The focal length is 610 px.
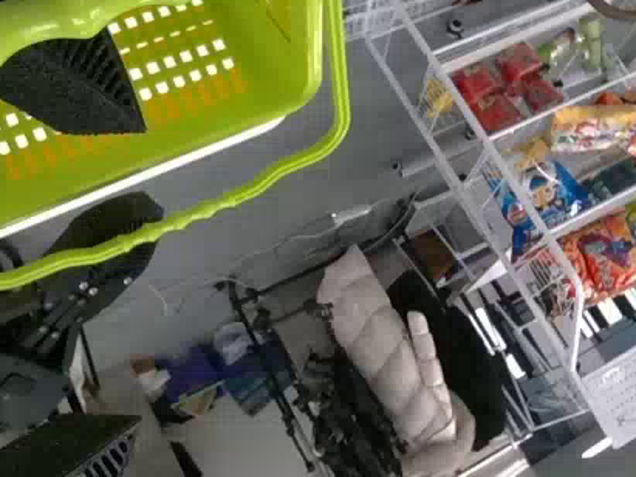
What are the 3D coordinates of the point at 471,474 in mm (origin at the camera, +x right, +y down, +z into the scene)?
(938, 1447, 3594)

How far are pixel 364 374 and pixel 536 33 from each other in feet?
7.16

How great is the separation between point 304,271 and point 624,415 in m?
2.48

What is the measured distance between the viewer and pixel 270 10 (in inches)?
16.25

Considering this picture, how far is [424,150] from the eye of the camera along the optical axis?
10.421ft

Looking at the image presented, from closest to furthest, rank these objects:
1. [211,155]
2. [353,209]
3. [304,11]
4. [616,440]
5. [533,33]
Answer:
1. [304,11]
2. [616,440]
3. [533,33]
4. [211,155]
5. [353,209]

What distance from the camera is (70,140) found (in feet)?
1.36

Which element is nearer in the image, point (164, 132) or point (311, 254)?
point (164, 132)

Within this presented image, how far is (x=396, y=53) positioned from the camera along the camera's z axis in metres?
2.27

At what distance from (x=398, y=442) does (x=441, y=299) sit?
0.99 meters

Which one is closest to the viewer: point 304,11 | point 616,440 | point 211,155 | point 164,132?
point 304,11

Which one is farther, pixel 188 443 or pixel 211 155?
pixel 188 443

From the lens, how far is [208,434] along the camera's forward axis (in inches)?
188.61

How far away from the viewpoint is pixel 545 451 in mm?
8208

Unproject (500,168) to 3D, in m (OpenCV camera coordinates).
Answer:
(0.443, -0.170, 1.463)

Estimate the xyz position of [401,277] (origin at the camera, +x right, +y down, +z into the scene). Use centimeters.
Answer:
(51.1, 24.3, 368.1)

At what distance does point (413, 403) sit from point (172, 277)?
4.754 feet

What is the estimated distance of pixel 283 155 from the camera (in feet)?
8.44

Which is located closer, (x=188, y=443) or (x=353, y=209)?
(x=353, y=209)

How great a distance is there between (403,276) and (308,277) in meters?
0.59

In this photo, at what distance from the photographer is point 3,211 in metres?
0.40

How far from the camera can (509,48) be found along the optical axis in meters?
1.73

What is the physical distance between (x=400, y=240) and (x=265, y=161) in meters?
1.73
